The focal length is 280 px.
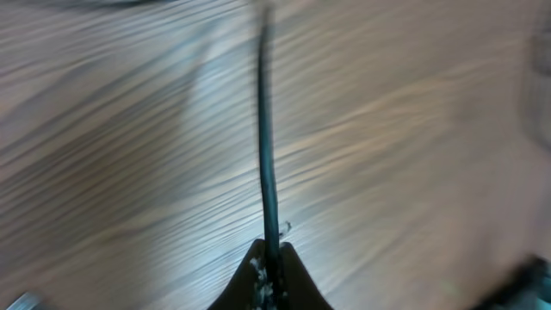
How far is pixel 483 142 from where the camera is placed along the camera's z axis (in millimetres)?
357

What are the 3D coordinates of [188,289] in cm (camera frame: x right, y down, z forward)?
(-8.2, 12.6, 26.1)

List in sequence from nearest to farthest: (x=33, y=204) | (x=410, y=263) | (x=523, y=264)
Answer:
1. (x=33, y=204)
2. (x=410, y=263)
3. (x=523, y=264)

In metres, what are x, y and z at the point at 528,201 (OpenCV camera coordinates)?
(0.379, 0.069, 0.417)

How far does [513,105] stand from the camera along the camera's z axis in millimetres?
362

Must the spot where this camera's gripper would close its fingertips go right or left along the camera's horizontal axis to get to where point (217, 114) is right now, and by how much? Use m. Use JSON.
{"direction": "left", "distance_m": 0.049}

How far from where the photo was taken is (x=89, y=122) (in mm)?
206

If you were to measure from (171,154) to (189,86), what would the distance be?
0.058 metres

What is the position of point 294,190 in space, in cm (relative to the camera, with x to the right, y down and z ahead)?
(1.8, 3.5, 27.8)

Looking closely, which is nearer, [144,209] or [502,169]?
[144,209]

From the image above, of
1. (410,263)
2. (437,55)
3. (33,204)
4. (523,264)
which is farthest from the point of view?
(523,264)

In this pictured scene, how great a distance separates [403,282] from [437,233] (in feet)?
0.254

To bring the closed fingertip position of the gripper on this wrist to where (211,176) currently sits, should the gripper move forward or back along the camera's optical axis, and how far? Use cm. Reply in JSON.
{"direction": "forward", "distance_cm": 15.1}

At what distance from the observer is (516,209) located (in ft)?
1.351

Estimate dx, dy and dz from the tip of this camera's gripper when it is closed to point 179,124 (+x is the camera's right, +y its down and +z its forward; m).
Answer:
(-0.078, -0.059, 0.133)

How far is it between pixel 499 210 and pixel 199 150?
0.427 meters

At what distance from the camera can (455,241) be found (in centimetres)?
38.0

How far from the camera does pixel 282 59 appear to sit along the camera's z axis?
0.808 ft

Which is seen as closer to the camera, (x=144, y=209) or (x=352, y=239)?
(x=144, y=209)

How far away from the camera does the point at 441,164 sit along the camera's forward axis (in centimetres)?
34.0

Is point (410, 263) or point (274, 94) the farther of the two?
point (410, 263)

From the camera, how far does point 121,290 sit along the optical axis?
240 millimetres

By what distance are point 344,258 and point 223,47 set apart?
255 mm

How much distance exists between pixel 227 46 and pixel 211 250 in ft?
0.597

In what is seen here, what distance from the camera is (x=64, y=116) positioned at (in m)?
0.200

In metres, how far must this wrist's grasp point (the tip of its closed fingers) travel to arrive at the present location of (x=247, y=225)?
0.177

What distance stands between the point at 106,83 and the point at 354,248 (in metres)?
0.292
